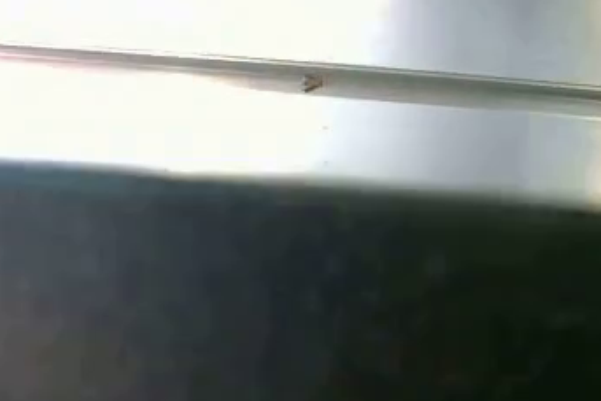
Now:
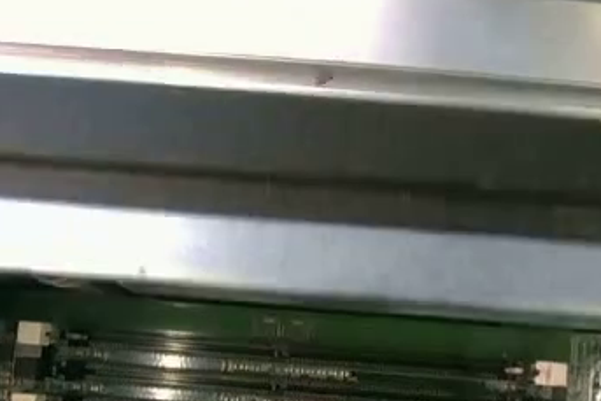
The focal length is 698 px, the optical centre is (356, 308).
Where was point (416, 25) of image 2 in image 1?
[419, 19]
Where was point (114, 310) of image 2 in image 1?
hidden
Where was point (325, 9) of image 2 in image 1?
[311, 1]
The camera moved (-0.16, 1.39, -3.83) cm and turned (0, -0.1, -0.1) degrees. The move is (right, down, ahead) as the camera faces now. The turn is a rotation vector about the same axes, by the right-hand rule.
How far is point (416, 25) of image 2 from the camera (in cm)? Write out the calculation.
Match in image 1: (419, 19)
Lens distortion: small
Without the rotation = (419, 19) rotated by (0, 0.1, 0.1) degrees = (421, 19)
Disparity in y = 19 - 25 = -6 px, too small to triangulate
Depth ~ 24.6 cm
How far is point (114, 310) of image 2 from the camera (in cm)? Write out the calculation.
Match in image 1: hidden, so can't triangulate
Depth ~ 21.1 cm
